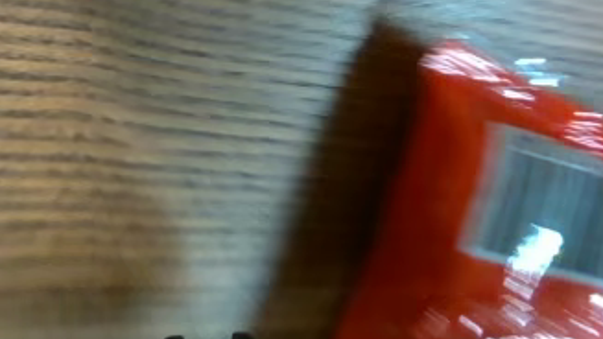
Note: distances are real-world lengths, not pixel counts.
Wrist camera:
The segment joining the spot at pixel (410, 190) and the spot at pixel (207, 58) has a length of 4cm.
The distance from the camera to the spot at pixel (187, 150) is 9cm.
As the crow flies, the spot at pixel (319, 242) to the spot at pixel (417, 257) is 2cm.
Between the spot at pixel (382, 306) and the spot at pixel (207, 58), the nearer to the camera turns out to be the spot at pixel (207, 58).
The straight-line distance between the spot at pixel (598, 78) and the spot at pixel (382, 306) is 6cm.
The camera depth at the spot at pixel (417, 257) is 10cm.
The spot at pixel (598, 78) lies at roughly 13cm from the camera.
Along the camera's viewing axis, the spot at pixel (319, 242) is 11cm out.
